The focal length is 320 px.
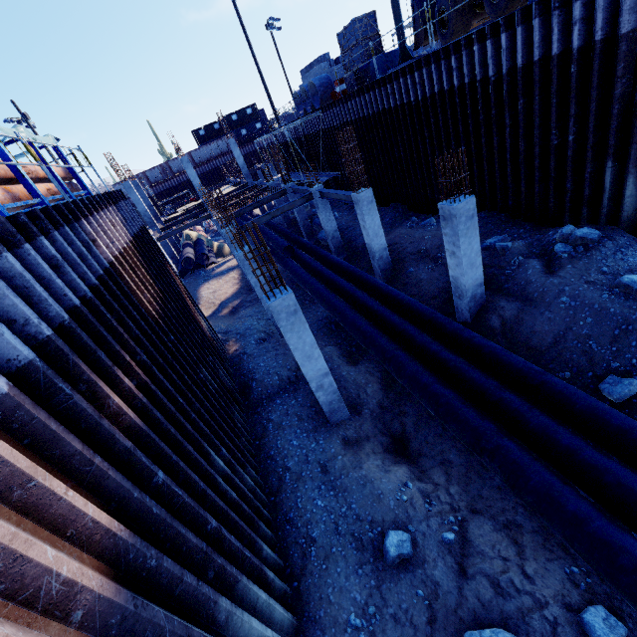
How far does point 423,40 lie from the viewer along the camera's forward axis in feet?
52.9

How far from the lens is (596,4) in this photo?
23.2 feet

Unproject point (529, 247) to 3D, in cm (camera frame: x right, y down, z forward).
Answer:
(670, -227, 1014)

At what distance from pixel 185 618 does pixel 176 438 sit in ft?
7.38

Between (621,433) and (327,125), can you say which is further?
(327,125)

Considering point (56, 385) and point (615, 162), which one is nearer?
point (56, 385)

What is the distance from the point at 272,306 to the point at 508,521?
6214 mm

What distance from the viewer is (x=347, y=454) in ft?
27.1

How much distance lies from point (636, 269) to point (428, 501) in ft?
24.6

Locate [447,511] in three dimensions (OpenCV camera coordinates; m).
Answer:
(2.66, 3.97, 6.56)

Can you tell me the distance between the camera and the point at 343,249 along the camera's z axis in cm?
1802

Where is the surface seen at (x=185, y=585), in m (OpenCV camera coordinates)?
(-1.43, 2.88, 3.43)

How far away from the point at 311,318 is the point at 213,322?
20.9ft

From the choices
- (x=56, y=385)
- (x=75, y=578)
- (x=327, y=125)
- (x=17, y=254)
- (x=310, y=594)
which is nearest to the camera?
(x=75, y=578)

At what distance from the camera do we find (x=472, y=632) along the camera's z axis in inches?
175

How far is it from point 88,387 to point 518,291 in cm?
1015

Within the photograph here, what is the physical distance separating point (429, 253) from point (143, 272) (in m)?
10.4

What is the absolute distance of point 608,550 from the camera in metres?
4.07

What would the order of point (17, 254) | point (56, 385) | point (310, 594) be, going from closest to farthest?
1. point (56, 385)
2. point (17, 254)
3. point (310, 594)

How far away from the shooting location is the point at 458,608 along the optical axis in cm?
511

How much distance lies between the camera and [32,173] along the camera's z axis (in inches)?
277

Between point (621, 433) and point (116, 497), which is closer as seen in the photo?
point (116, 497)

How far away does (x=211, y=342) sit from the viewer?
37.8 ft
